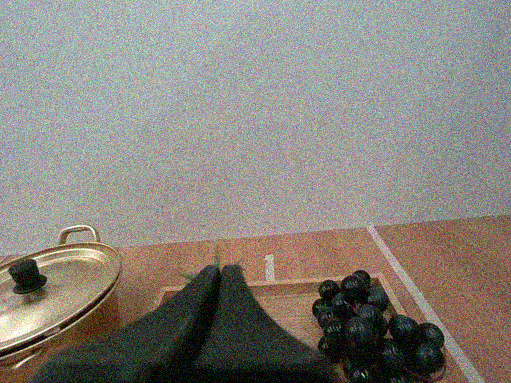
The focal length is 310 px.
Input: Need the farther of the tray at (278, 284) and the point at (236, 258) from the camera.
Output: The point at (236, 258).
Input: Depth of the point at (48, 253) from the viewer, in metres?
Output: Approximately 0.374 m.
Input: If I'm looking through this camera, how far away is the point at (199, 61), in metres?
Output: Approximately 0.410 m.
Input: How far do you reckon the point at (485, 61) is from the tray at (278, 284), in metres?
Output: Approximately 0.405 m.
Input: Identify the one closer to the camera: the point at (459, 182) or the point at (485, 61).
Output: The point at (485, 61).
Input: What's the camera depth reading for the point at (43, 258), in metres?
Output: Approximately 0.369 m.
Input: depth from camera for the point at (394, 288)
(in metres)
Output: Approximately 0.363 m.
